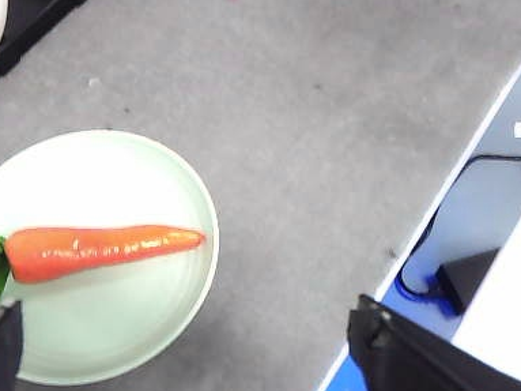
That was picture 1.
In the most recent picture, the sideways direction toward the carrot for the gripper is left.
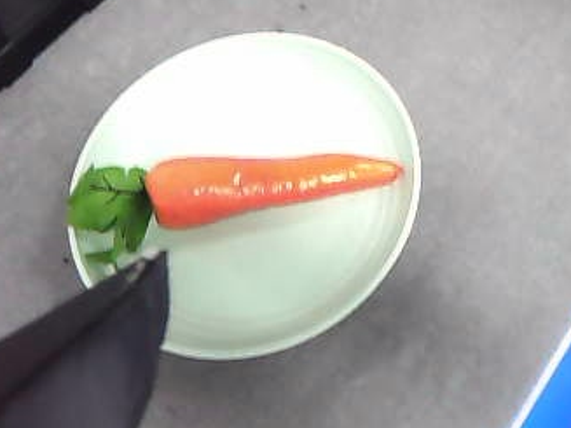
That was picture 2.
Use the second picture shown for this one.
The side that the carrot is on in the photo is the left.
